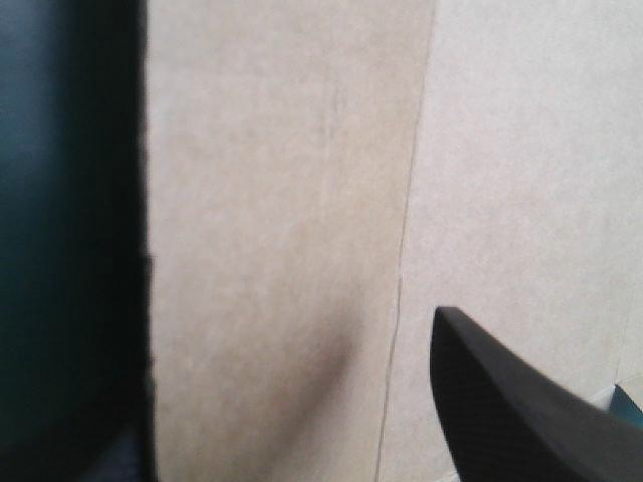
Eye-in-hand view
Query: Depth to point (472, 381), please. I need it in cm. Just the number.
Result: 9.2
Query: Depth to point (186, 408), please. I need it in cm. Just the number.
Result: 9.7
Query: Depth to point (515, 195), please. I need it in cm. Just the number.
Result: 19.1
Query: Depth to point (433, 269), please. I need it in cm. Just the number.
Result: 17.3
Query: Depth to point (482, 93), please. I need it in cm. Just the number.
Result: 16.8
